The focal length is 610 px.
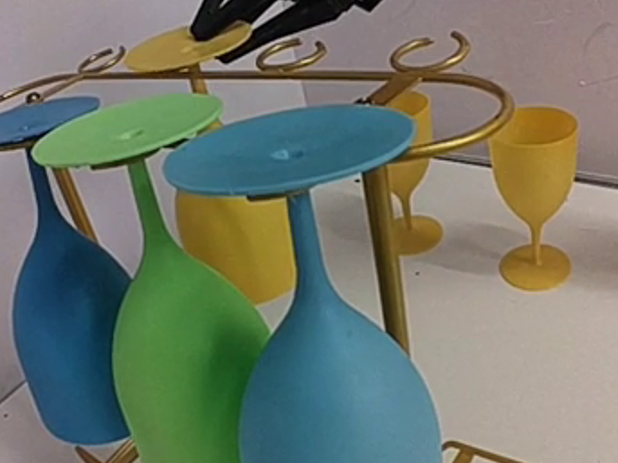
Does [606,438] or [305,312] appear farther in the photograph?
[606,438]

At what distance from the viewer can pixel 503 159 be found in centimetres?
51.7

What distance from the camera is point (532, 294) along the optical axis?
1.913 feet

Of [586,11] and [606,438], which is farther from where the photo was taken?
[586,11]

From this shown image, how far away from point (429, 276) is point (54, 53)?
0.475 metres

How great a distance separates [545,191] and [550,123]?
69mm

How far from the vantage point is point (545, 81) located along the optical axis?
2.367 ft

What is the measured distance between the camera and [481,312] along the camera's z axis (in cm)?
58.0

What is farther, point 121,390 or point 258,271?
point 258,271

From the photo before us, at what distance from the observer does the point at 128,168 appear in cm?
22.1

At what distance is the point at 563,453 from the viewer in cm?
43.1

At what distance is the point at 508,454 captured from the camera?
0.444 metres

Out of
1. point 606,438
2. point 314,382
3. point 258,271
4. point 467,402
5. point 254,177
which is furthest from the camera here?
point 467,402

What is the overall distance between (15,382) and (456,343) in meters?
0.494

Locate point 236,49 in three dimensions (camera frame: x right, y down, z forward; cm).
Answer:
(-4.2, -10.6, 34.4)

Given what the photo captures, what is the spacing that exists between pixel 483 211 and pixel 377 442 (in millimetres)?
559

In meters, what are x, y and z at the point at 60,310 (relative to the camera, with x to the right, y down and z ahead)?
(-0.121, 0.040, 0.281)

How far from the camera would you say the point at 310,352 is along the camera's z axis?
0.640 feet

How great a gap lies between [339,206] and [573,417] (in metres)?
0.428

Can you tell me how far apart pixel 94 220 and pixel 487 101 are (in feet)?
1.728

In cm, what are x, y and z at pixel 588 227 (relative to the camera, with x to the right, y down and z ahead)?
(31.3, -0.1, 64.1)

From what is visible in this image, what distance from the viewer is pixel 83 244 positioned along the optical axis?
0.292 metres

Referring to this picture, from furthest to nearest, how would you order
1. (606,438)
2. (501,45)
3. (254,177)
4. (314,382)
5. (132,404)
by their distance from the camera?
1. (501,45)
2. (606,438)
3. (132,404)
4. (314,382)
5. (254,177)
